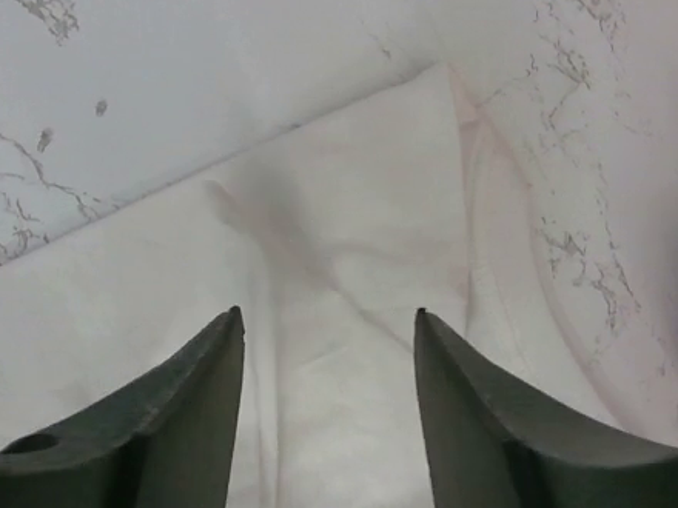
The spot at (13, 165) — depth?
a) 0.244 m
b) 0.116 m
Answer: a
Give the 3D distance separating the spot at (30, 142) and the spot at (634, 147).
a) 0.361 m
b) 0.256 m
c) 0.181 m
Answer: b
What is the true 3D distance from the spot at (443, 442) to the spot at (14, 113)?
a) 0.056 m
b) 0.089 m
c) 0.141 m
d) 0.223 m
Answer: d
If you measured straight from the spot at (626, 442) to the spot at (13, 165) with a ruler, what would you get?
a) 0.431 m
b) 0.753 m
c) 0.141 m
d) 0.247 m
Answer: d
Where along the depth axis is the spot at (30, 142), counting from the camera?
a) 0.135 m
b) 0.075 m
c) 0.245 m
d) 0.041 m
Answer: c
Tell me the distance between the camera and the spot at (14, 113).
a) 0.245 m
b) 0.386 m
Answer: a
